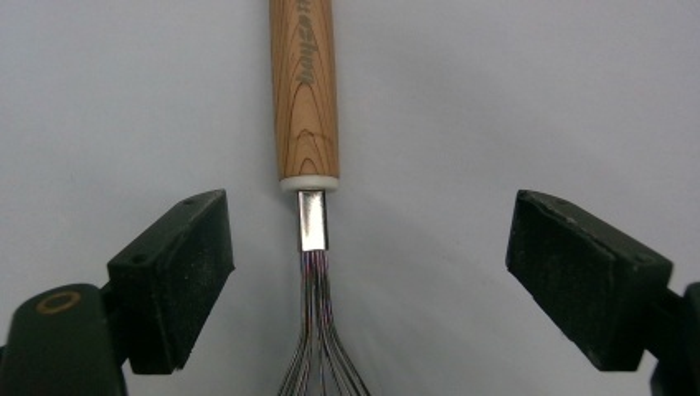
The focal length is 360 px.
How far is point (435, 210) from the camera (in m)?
0.145
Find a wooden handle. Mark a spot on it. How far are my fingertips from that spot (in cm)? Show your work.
Where the fingertips would meet: pixel (377, 218), depth ≈ 11.2 cm
Wooden handle: pixel (299, 17), depth ≈ 12.2 cm
Forward = object depth - fingertip depth = 12.2 - 11.2 = 1.0 cm
Right of the fingertips ≈ -2.6 cm
Down from the fingertips ≈ -6.8 cm
Distance = sqrt(forward^2 + right^2 + down^2) = sqrt(1.0^2 + (-2.6)^2 + (-6.8)^2) = 7.3 cm
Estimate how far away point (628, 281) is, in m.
0.063
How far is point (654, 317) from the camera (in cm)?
6.4
